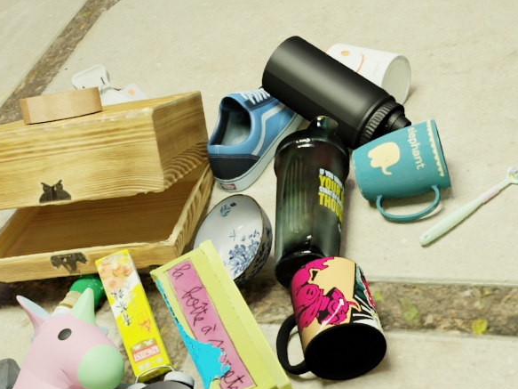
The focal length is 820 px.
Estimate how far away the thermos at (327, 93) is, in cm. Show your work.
Edges: (279, 44), (405, 127)
Real size across the view ~ 19.7 cm
Size in pixels = sqrt((405 - 279)**2 + (127 - 44)**2) = 151 px
Distance = focal length * real size / size in pixels = 820 * 19.7 / 151 = 107.0 cm
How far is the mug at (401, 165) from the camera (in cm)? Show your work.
Edges: (392, 131), (418, 219)
Real size across the view ~ 11.0 cm
Size in pixels = sqrt((418 - 392)**2 + (219 - 131)**2) = 92 px
Distance = focal length * real size / size in pixels = 820 * 11.0 / 92 = 98.0 cm
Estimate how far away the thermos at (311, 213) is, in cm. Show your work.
Edges: (289, 134), (289, 288)
Real size across the view ~ 18.2 cm
Size in pixels = 288 - 134 = 154 px
Distance = focal length * real size / size in pixels = 820 * 18.2 / 154 = 96.9 cm
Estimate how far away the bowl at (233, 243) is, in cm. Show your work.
Edges: (208, 212), (266, 261)
Real size across the view ~ 8.8 cm
Size in pixels = sqrt((266 - 208)**2 + (261 - 212)**2) = 76 px
Distance = focal length * real size / size in pixels = 820 * 8.8 / 76 = 94.9 cm
